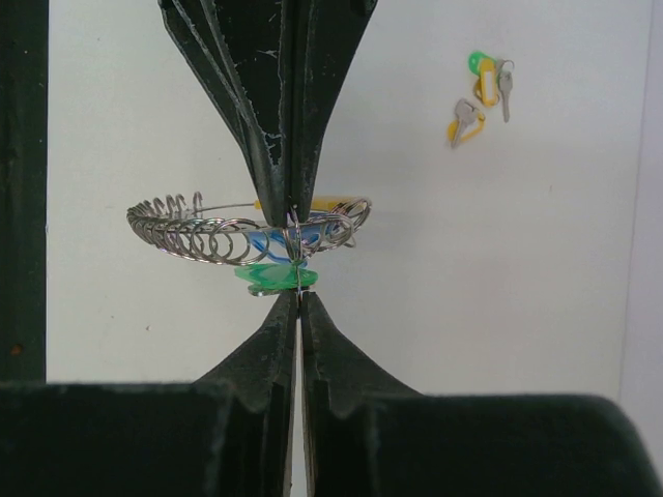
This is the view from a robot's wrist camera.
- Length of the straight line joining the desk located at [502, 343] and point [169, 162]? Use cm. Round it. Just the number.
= 41
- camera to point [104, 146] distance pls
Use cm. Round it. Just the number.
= 31
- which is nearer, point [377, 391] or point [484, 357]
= point [377, 391]
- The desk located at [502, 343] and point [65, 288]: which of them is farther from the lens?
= desk located at [502, 343]
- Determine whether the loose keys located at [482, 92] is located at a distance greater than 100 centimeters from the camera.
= No
